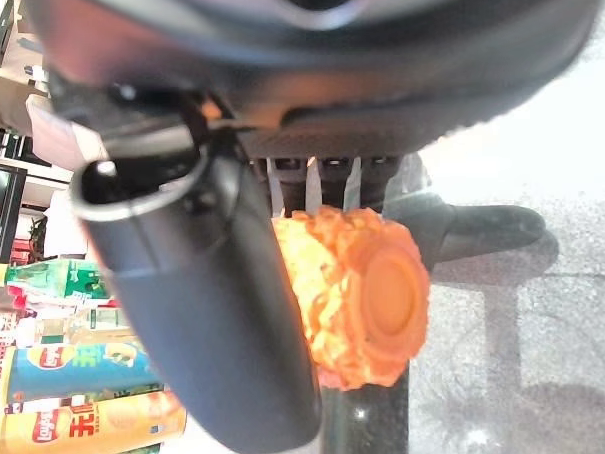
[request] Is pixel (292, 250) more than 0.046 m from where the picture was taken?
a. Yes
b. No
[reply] a
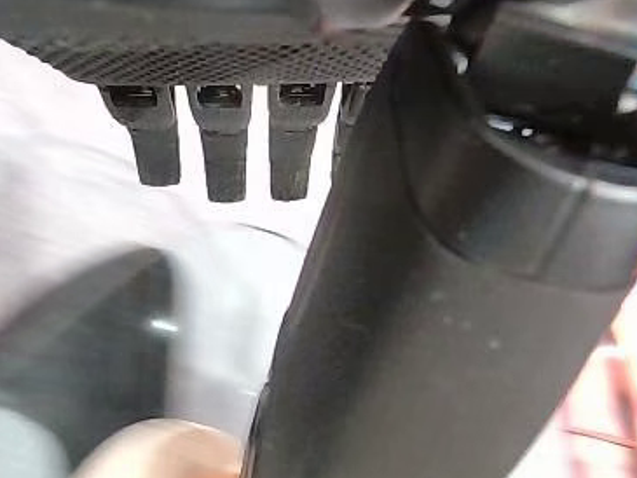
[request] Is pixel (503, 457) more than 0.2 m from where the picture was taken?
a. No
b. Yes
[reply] a
